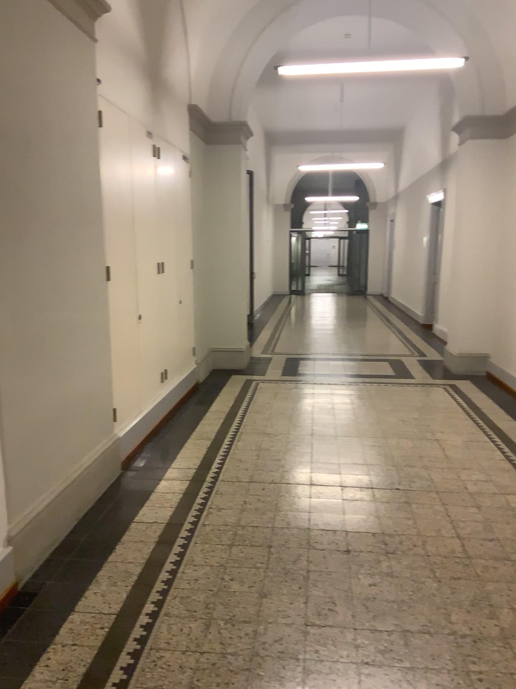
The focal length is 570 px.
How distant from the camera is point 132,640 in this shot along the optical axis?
2.26m

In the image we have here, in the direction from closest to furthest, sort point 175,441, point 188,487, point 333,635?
point 333,635, point 188,487, point 175,441

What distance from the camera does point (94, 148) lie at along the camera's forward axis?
3420 millimetres

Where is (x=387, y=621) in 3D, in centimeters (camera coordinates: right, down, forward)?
(54, 118, 236)

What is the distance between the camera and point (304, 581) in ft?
8.68

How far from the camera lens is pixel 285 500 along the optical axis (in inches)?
138

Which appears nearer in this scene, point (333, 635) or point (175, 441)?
point (333, 635)

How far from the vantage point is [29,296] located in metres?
2.69

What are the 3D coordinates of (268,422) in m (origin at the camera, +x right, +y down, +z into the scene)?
(0.10, 0.75, 4.98)

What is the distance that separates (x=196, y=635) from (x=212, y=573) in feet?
1.43

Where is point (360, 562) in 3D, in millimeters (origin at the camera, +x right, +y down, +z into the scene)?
(508, 1109, 2801)

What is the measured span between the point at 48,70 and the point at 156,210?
6.52ft

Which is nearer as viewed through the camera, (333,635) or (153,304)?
(333,635)

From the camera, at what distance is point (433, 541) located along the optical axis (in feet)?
9.87

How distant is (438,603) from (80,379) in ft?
7.20

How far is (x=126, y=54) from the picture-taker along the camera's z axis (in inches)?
160

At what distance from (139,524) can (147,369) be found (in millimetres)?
1719

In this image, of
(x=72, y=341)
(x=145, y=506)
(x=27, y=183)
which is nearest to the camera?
(x=27, y=183)

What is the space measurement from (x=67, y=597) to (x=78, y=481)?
31.6 inches

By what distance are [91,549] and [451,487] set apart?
2.24 metres

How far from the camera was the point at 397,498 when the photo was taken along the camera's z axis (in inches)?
139

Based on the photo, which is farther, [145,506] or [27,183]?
[145,506]

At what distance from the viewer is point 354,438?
457 cm
